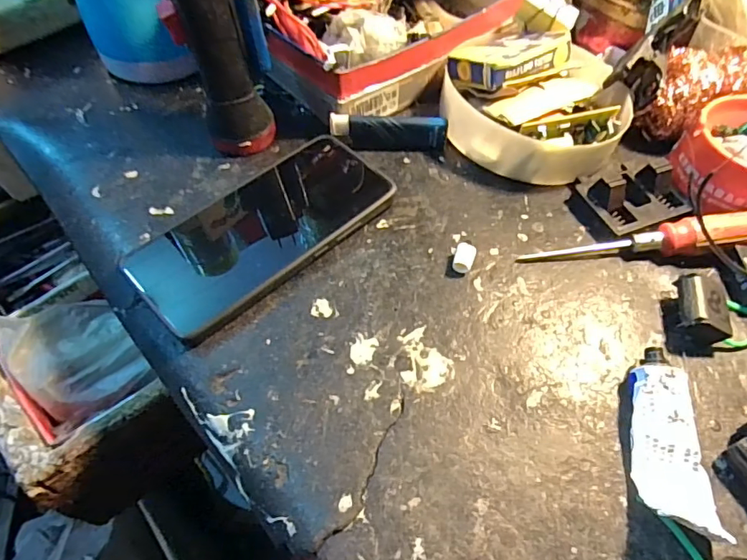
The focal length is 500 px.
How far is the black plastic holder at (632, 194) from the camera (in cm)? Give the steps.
Opposite edges: (582, 200), (671, 168)
True size ≈ 6.3 cm
Size in pixels = √((671 - 582)² + (200 - 168)²) = 95 px
Distance from the camera = focal length × true size / size in pixels = 500 × 6.3 / 95 = 33.2 cm
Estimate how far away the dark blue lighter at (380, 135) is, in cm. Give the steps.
Opposite edges: (329, 130), (446, 134)
True size ≈ 8.2 cm
Size in pixels = √((446 - 329)² + (134 - 130)²) = 117 px
Distance from the camera = focal length × true size / size in pixels = 500 × 8.2 / 117 = 35.0 cm
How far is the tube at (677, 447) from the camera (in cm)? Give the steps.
Opposite edges: (651, 348), (707, 537)
True size ≈ 9.7 cm
Size in pixels = √((707 - 651)² + (537 - 348)²) = 197 px
Distance from the camera = focal length × true size / size in pixels = 500 × 9.7 / 197 = 24.6 cm
